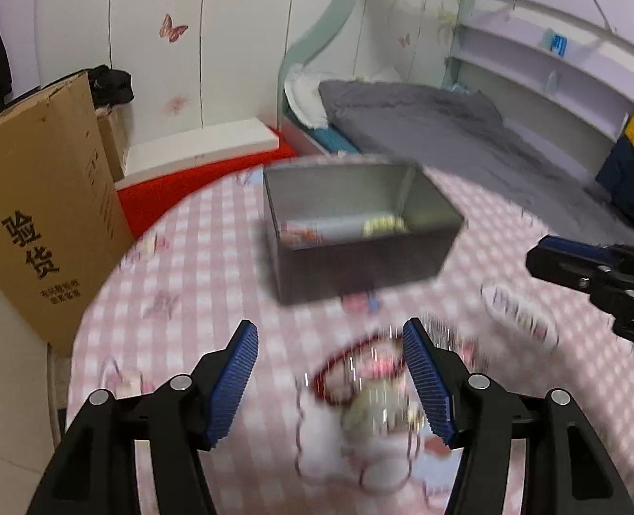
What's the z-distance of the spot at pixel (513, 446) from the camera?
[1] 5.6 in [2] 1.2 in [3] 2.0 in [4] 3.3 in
[1] 5.6 in
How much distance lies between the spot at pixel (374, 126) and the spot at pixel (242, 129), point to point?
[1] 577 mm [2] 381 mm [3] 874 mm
[1] 577 mm
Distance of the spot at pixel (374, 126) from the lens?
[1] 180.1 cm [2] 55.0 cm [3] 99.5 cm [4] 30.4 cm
[3] 99.5 cm
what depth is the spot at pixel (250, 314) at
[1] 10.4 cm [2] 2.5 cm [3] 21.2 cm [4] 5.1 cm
[3] 21.2 cm
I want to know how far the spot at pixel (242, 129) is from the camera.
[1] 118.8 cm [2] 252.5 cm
[1] 118.8 cm
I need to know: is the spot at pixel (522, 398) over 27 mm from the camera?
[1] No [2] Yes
[2] Yes
